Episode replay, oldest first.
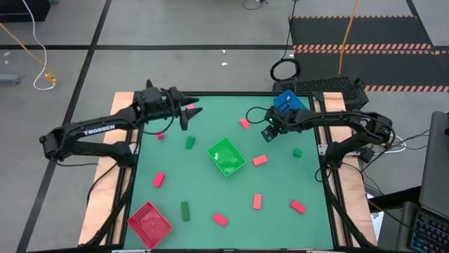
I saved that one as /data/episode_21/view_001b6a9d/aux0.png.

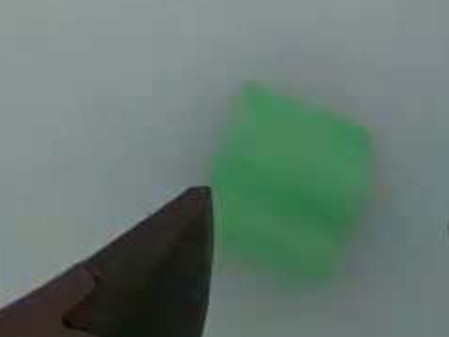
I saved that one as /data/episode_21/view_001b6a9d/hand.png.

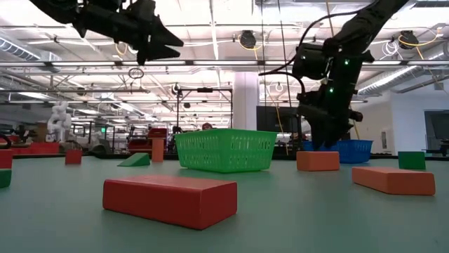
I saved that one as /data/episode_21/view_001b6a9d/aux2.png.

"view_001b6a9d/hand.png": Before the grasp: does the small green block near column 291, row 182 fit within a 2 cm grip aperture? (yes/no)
No.
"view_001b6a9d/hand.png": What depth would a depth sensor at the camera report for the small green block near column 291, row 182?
Estimated at 14.1 cm.
